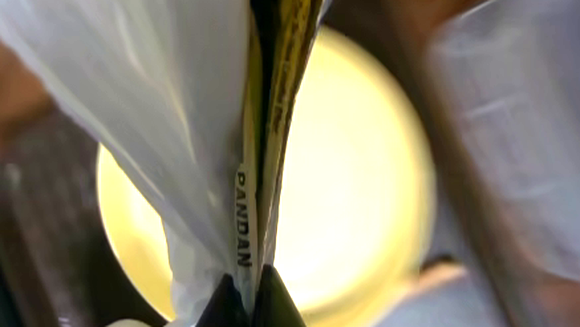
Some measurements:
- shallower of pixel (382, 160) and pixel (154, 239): pixel (382, 160)
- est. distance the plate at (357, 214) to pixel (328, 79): 7.6 cm
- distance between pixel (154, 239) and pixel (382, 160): 15.0 cm
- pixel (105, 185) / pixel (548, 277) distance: 24.9 cm
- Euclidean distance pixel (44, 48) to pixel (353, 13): 19.0 cm
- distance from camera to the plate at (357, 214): 24.3 cm
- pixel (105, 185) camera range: 26.0 cm
